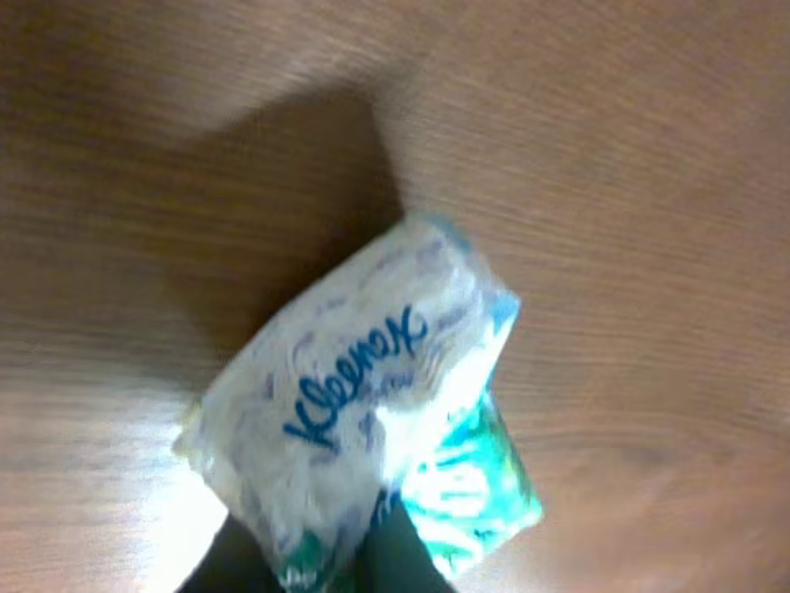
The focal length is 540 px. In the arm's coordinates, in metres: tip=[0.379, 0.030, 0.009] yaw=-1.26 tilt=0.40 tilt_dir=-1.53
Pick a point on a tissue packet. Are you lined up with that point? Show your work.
Tissue packet: at (344, 422)
Where the gripper would land: (280, 420)
Offset right in the image ≈ 0.000 m
Offset up in the image ≈ 0.025 m
Image right, in the arm's axes = (cos(yaw), sin(yaw)) = (cos(-1.26), sin(-1.26)) = (0.306, -0.952)
Image up, in the arm's axes = (-sin(yaw), cos(yaw)) = (0.952, 0.306)
Move = offset right × image right + offset up × image up = 0.000 × (0.306, -0.952) + 0.025 × (0.952, 0.306) = (0.024, 0.008) m
New position = tip + move = (0.379, 0.030) + (0.024, 0.008) = (0.403, 0.038) m
Length of the move = √(0.024² + 0.008²) = 0.025 m
Lined up (within 0.02 m)? 0.025 ≥ 0.02, so no
